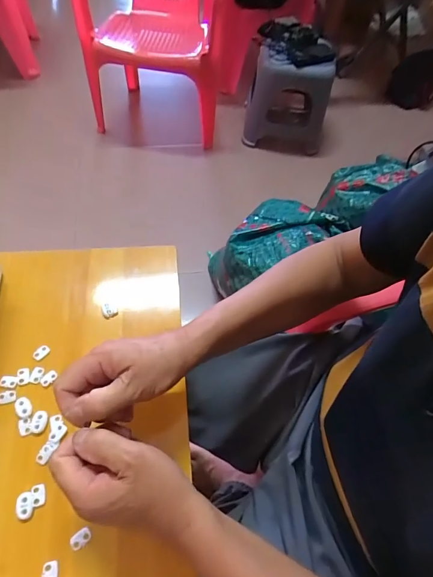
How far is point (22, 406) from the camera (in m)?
0.39
